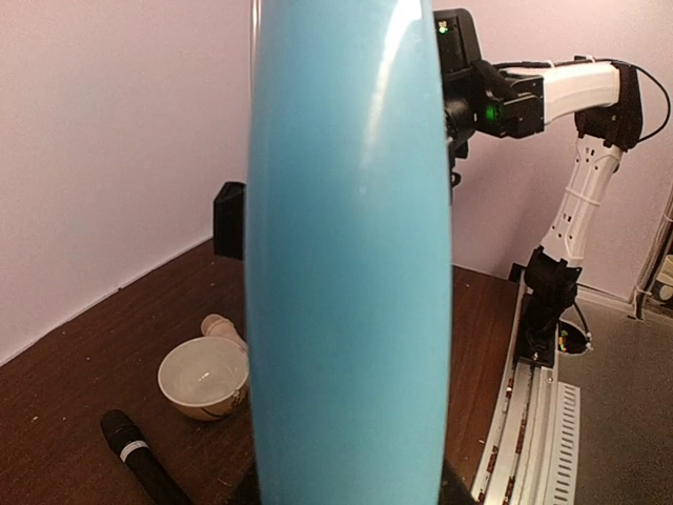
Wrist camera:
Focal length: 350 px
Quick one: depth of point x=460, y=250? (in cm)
about 79.6 centimetres
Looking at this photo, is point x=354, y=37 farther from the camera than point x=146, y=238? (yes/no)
no
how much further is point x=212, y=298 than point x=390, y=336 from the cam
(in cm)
about 57.4 centimetres
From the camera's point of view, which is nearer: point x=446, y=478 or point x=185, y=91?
point x=446, y=478
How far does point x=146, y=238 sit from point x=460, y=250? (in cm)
about 71.0 centimetres
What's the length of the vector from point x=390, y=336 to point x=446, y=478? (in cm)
about 4.0 centimetres
